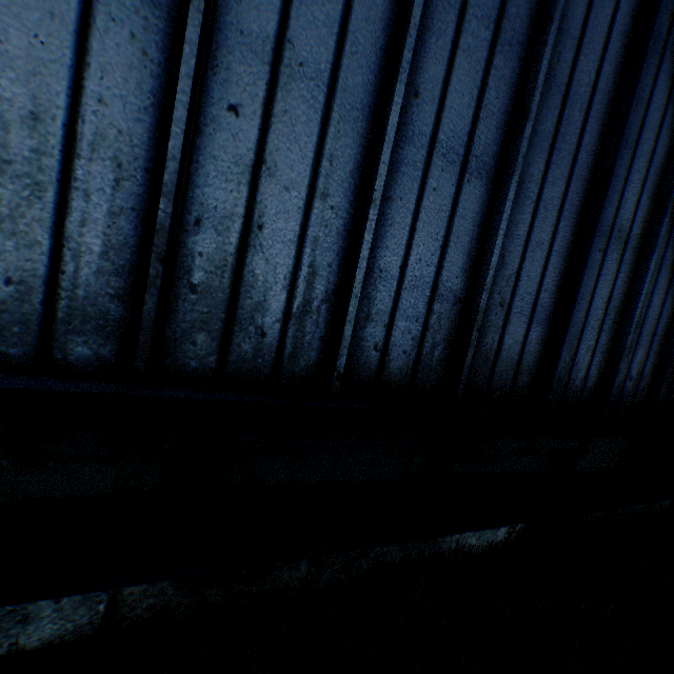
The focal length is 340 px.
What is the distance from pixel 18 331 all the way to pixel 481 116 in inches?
156

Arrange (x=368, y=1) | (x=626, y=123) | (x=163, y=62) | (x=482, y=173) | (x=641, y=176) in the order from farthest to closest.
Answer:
(x=641, y=176) > (x=626, y=123) > (x=482, y=173) > (x=368, y=1) > (x=163, y=62)

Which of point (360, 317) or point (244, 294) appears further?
point (360, 317)

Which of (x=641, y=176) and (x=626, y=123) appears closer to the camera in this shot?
(x=626, y=123)

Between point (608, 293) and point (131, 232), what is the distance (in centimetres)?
543

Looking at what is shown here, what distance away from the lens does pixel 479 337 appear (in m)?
3.62

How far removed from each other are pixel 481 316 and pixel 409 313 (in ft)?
2.69

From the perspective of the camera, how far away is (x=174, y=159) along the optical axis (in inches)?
81.6

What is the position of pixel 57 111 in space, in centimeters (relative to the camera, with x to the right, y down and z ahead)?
(-158, -127, 190)

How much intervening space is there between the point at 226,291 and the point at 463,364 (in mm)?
2402

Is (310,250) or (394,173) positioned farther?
(394,173)

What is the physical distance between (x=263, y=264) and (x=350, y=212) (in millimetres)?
836

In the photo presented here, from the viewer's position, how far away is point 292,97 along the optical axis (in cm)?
240

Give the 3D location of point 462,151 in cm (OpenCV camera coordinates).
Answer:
(115, -170, 309)

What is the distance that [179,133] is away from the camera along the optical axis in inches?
81.0

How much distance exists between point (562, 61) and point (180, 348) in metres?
4.54

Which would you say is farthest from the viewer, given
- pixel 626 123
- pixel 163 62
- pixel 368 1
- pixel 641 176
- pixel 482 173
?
pixel 641 176

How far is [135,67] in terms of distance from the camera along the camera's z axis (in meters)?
2.01

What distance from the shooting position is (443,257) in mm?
3223

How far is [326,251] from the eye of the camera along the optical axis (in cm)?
272

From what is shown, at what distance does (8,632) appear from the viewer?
2.28 metres

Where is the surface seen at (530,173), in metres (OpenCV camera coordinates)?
(2.00, -1.70, 3.49)

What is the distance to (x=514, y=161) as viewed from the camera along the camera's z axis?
10.7 ft
